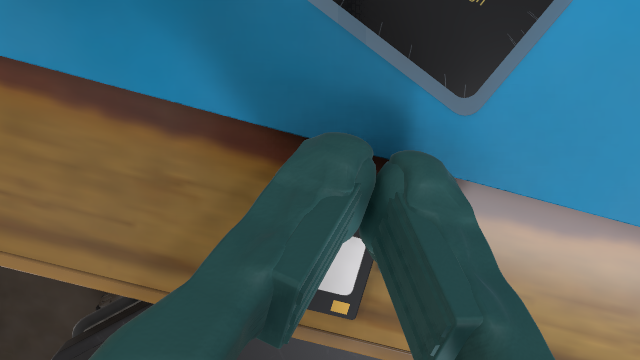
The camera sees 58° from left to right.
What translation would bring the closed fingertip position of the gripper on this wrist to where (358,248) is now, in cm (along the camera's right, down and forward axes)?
(-0.1, 1.6, 1.4)

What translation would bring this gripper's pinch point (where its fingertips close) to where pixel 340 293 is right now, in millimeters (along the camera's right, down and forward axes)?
(-5, 27, 18)

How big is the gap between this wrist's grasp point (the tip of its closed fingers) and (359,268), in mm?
26

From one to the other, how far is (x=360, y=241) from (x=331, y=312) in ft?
0.068

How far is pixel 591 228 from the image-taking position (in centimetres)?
13.4

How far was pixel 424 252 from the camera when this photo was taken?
0.097 meters

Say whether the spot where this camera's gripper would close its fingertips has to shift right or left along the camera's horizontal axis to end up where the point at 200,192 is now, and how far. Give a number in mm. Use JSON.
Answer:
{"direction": "left", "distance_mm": 38}

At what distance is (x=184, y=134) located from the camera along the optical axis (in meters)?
0.132

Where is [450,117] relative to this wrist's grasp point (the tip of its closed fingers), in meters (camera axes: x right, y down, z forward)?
(0.018, -0.014, 0.003)

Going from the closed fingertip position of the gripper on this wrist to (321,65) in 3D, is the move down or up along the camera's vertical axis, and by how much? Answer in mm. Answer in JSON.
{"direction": "up", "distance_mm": 25}

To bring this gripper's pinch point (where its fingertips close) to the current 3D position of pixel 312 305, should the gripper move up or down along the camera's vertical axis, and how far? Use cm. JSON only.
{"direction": "down", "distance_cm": 3.0}

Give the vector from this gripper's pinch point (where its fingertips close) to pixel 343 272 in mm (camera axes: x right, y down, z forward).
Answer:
(-5, 22, 16)

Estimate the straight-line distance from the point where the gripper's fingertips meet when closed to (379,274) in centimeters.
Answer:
3.0

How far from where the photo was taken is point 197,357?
0.073 metres

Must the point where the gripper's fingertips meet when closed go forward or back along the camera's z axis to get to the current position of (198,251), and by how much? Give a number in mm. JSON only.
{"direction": "forward", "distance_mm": 19}

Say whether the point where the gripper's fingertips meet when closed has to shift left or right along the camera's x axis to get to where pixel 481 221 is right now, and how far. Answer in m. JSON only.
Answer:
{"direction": "right", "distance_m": 0.028}

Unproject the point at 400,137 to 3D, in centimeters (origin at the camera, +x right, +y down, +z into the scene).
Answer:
(1.8, -0.9, 12.7)

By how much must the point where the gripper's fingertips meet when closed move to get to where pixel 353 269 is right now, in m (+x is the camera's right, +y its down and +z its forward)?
(-0.002, 0.021, 0.016)
